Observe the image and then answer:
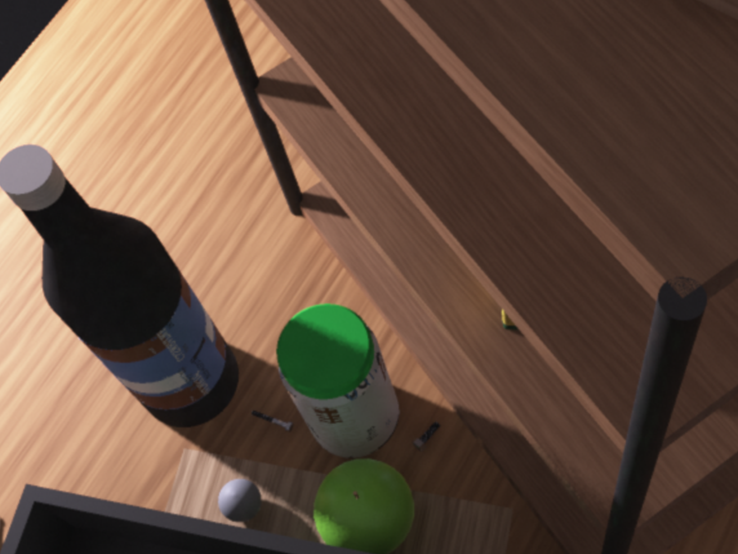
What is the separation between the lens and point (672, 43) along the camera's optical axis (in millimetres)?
351

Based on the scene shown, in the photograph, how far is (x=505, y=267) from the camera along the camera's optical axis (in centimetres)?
49.4

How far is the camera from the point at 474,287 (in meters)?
0.660

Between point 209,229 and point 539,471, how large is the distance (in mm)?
332

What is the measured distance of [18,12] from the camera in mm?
2172

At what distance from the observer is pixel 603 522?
58.9cm

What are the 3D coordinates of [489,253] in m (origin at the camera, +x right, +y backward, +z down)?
(0.054, -0.498, -0.010)

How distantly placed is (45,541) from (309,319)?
244 millimetres

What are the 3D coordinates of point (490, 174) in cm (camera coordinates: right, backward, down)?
(5.7, -51.6, -4.7)

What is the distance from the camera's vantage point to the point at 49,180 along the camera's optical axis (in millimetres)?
578

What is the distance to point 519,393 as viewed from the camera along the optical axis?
627mm

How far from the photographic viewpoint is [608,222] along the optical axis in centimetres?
32.9

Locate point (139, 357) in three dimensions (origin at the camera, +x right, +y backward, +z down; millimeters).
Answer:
(-144, -710, 51)

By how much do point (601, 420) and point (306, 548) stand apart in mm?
295

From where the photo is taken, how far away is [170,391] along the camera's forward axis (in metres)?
0.767
